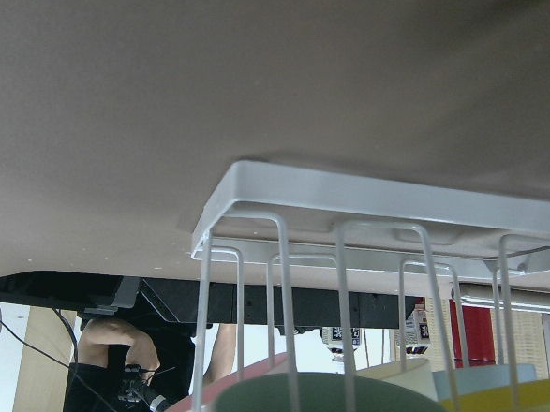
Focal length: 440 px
In this image, is the surface at 483,208 over 5.1 inches away from the camera? Write 1 for yes and 0 for no. 1
How far is the surface at 460,226 located from the surface at 59,181? Reply in plain English. Straight-line distance, the surface at 460,226 to the surface at 59,181: 7.4 inches.
The surface at 261,389 or the surface at 349,141: which one is farther away from the camera? Use a full sentence. Looking at the surface at 261,389 and the surface at 349,141, the one further back is the surface at 261,389.
Is the surface at 460,226 nearer the camera than the surface at 59,181 is? Write 1 for yes and 0 for no. 0
what is distance of the surface at 273,147 to the camera
Use a full sentence. Relative to the camera, the surface at 273,147 sits at a depth of 5.5 inches.
Camera-to-surface at 355,317 range? Tell me briefly. The depth at the surface at 355,317 is 22.6 inches.
Please compute the straight-line distance between the surface at 349,141 and the surface at 483,208. Use a full sentence. Between the surface at 349,141 and the surface at 483,208, the distance is 2.9 inches.
